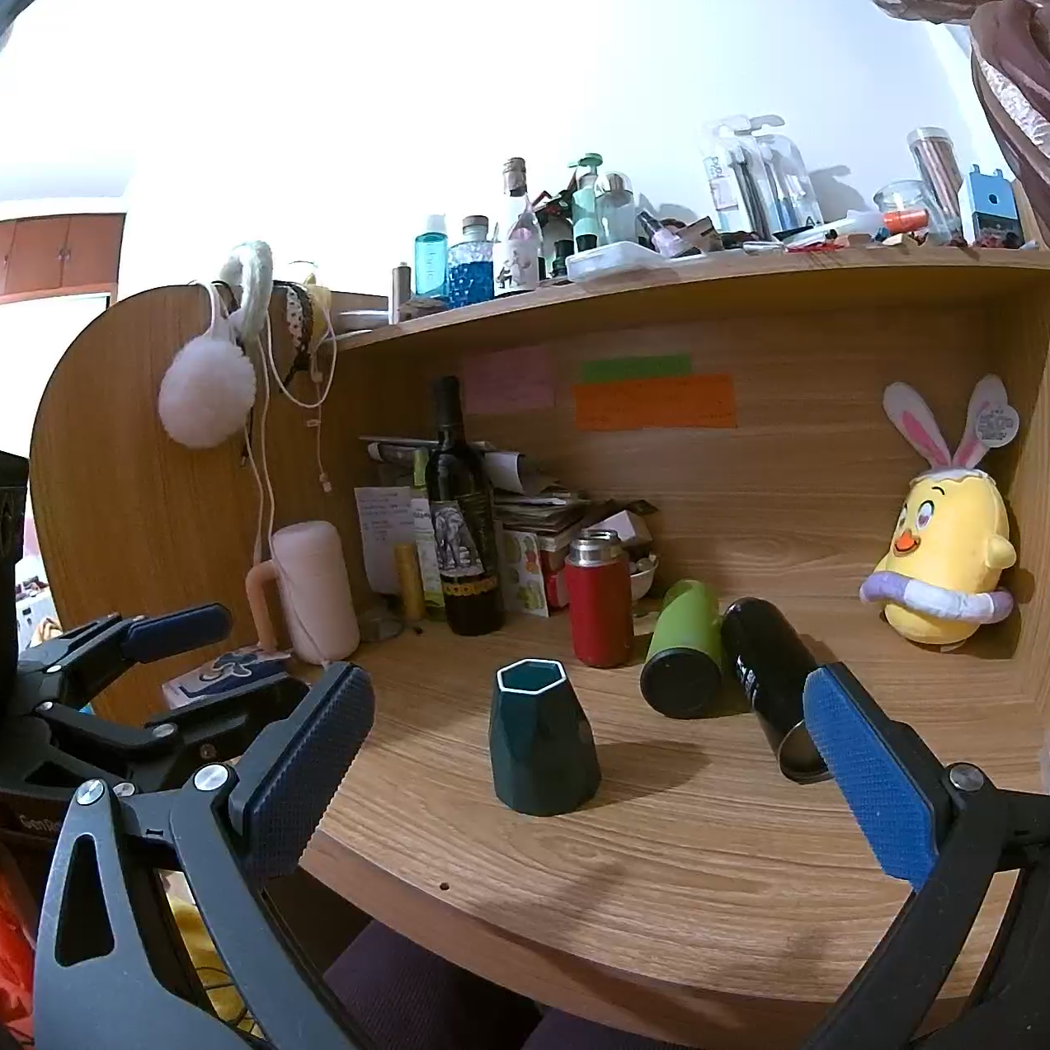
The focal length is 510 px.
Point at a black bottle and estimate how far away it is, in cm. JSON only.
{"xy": [457, 478], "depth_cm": 54.4}
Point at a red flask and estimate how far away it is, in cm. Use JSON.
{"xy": [595, 563], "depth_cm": 46.4}
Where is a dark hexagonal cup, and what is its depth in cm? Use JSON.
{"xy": [544, 754], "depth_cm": 28.7}
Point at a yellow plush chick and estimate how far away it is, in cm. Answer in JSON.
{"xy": [952, 530], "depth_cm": 38.0}
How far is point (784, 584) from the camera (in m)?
0.608
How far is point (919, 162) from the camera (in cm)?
35.7
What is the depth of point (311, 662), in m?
0.503
